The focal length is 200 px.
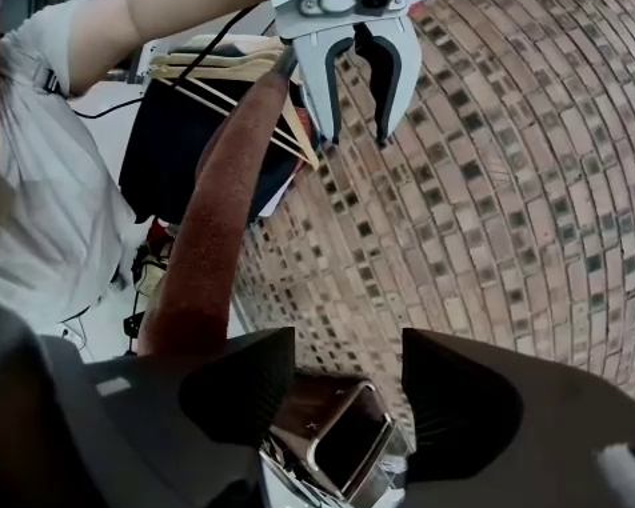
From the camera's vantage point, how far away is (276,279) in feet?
3.52

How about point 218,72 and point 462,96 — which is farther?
point 462,96

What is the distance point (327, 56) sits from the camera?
0.370 feet

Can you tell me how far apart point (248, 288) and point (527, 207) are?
142.8 centimetres

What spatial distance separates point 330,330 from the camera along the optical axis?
0.91 meters

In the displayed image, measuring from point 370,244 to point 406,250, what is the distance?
12.5 centimetres

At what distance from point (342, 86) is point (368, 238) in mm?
539

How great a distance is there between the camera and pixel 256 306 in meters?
1.32

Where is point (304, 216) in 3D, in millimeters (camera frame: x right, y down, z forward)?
(-54, -152, 817)

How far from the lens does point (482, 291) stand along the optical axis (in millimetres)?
449

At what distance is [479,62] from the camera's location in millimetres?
270

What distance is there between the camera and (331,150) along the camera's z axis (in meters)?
0.65

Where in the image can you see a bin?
(344, 435)

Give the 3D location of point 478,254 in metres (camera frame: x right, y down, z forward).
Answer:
(0.424, 0.009, 0.434)

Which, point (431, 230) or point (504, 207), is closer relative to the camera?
point (504, 207)

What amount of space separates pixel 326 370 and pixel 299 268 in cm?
58.2

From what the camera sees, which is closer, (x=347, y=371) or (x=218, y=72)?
(x=218, y=72)

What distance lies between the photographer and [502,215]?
1.207 feet
